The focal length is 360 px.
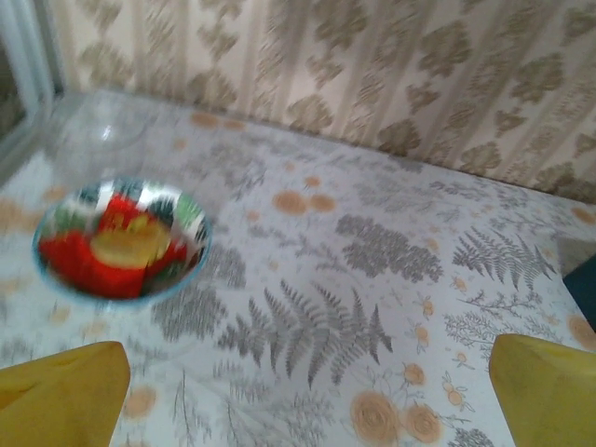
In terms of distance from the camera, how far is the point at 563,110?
51.5 cm

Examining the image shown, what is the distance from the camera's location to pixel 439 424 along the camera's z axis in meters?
0.292

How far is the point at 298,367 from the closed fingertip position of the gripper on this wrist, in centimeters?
21.7

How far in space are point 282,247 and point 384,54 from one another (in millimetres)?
288

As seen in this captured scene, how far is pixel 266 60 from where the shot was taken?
0.476 meters

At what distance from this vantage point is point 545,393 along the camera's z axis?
7.3cm

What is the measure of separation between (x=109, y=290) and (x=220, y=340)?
0.094 m

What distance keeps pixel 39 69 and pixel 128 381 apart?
1.679 feet

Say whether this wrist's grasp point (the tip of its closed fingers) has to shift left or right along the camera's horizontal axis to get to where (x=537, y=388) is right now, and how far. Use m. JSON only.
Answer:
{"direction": "right", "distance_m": 0.048}

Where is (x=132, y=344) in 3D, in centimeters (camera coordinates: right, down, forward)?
(-12.8, 9.1, 27.4)

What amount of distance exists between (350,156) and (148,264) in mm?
343

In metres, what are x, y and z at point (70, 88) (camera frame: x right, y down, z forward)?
(-0.317, -0.186, 0.493)

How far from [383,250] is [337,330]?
0.408 feet

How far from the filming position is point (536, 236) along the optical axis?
51.1 cm

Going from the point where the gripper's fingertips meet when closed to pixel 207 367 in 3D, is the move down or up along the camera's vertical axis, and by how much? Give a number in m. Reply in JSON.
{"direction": "down", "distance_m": 0.075}

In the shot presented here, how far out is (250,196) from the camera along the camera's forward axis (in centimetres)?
41.8

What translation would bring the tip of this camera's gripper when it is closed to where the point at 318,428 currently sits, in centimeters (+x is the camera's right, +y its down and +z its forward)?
(1.1, 11.7, 17.3)

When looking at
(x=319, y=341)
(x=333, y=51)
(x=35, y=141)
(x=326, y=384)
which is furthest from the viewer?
(x=333, y=51)

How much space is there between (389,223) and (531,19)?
29.9 centimetres

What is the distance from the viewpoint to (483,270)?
1.420ft

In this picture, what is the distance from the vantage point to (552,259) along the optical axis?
19.08 inches

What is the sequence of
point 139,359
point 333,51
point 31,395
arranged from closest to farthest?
point 31,395 < point 139,359 < point 333,51

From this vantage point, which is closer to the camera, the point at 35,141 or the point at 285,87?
the point at 35,141

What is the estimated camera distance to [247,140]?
492 millimetres

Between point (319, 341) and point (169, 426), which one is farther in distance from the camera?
point (319, 341)

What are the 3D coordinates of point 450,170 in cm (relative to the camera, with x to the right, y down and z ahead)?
(23.7, -8.5, 57.5)
